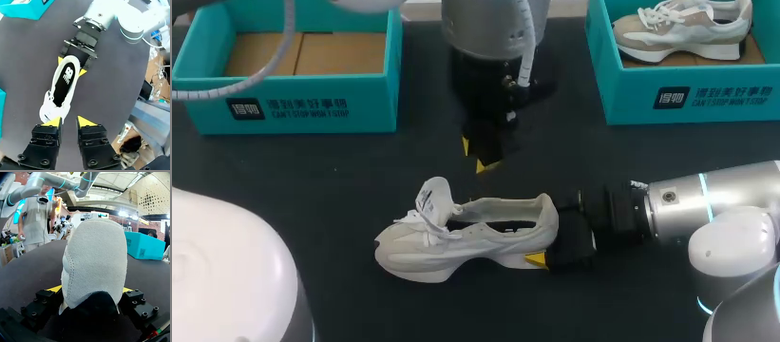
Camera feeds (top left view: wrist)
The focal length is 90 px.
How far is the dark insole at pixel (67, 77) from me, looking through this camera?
The camera is 32.1 cm from the dark insole at pixel (67, 77).
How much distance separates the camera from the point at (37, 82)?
The point at (37, 82) sits about 34.6 cm away.
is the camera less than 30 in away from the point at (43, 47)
Yep
